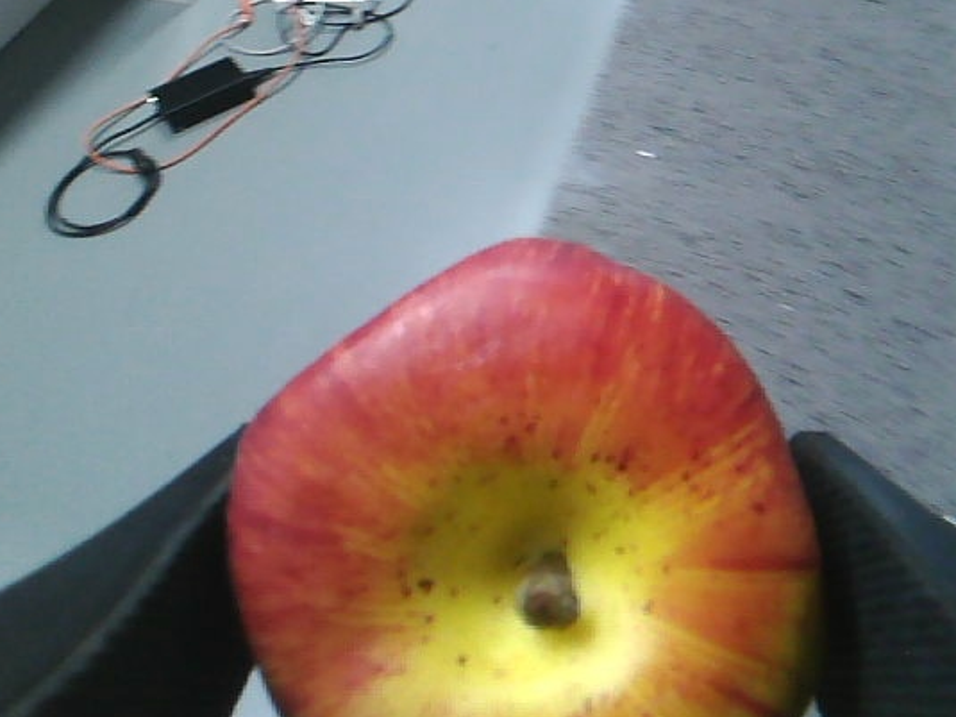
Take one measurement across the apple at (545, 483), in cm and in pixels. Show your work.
True span ≈ 6.1 cm
Endpoints: (234, 483), (799, 483)
Span in pixels = 799 − 234 = 565 px
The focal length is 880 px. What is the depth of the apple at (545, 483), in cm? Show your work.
Distance = focal length × true span / span in pixels = 880 × 6.1 / 565 = 9.5 cm
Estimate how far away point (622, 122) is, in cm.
42.1
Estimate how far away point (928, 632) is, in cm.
7.6
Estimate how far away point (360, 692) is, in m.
0.086
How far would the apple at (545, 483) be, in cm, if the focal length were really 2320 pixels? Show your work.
Distance = focal length × true span / span in pixels = 2320 × 6.1 / 565 = 25.0 cm
